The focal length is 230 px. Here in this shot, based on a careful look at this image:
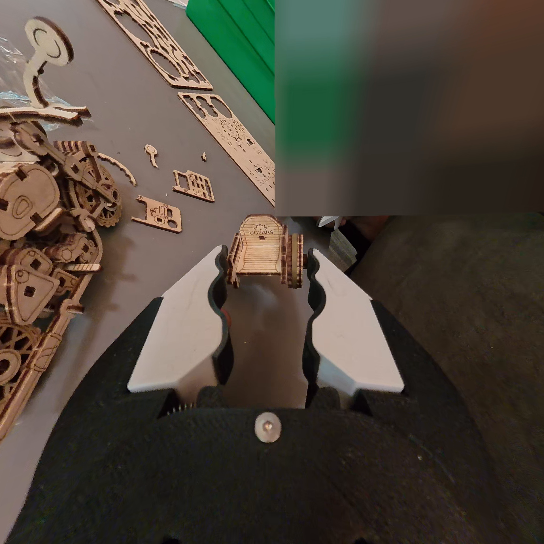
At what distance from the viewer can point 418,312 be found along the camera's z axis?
0.222 meters

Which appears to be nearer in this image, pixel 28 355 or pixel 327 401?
pixel 327 401

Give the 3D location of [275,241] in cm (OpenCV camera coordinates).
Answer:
(0.2, -1.8, 13.9)

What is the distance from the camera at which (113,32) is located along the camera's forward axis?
21.8cm

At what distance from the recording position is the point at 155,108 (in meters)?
0.212

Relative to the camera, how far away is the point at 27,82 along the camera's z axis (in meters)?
0.068

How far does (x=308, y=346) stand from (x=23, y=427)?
10.7cm

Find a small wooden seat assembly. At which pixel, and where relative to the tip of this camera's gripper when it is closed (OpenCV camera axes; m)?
[260,250], offset (-0.007, 0.001, -0.016)

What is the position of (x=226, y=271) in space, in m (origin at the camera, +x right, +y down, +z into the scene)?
(-0.025, -0.001, 0.122)

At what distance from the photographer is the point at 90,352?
0.105m

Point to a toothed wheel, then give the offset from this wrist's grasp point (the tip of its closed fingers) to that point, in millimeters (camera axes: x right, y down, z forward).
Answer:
(294, 260), offset (13, 8, -24)

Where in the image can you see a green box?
(235, 50)

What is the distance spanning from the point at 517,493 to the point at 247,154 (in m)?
0.376

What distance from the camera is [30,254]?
0.078 meters

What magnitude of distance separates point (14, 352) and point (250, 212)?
20.3 cm

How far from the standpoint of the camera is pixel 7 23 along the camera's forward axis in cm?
14.7

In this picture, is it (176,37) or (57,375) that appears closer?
(57,375)

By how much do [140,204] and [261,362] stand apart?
140mm

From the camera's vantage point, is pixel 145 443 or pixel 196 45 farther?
pixel 196 45

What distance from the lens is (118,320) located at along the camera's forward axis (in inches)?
4.62
